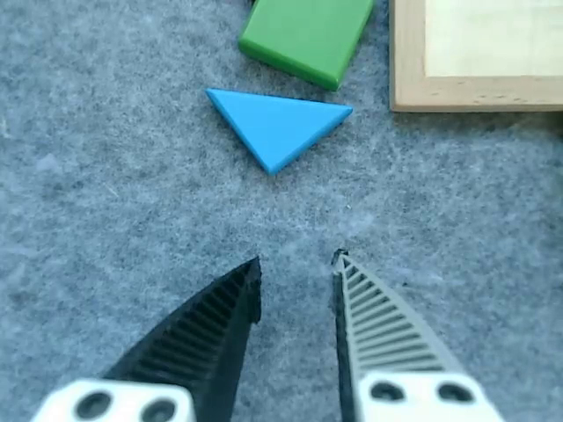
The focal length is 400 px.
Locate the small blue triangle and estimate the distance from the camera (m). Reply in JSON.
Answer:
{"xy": [277, 123], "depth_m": 0.122}

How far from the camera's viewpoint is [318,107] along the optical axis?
0.12m

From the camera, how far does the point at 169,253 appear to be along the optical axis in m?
0.13

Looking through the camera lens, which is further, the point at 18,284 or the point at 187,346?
the point at 18,284

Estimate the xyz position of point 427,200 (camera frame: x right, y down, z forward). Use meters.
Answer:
(0.047, -0.004, 0.128)

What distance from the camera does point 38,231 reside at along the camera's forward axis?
127 mm

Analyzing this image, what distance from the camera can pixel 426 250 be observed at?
0.13m

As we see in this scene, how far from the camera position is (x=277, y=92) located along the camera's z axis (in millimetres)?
130

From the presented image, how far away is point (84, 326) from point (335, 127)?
0.334 feet

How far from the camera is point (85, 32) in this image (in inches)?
5.18

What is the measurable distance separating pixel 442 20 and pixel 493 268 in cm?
7.9

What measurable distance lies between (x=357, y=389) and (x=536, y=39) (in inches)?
4.75

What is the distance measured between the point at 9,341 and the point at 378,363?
0.12m

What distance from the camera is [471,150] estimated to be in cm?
12.9

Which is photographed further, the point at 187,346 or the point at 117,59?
the point at 117,59

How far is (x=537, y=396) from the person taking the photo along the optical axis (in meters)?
0.12

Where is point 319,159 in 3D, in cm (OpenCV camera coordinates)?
(1.3, -1.7, 12.9)

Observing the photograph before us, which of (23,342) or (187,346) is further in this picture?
(23,342)
